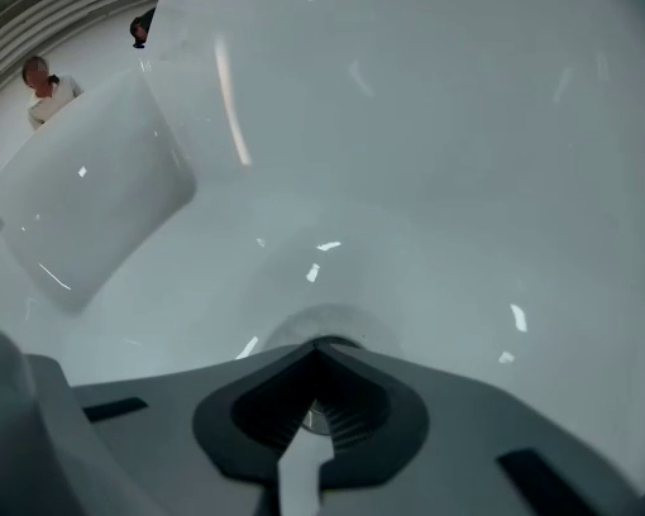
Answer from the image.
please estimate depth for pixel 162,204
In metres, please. Its depth is about 0.398 m.
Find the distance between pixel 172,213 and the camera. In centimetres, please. Somewhere near 41.7 cm.
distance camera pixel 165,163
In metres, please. About 0.368 m from the camera.
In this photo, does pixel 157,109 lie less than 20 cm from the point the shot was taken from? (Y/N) N
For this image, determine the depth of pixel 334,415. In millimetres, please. Maybe 86 mm.
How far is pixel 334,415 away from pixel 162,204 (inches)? Estimated: 22.4 in.
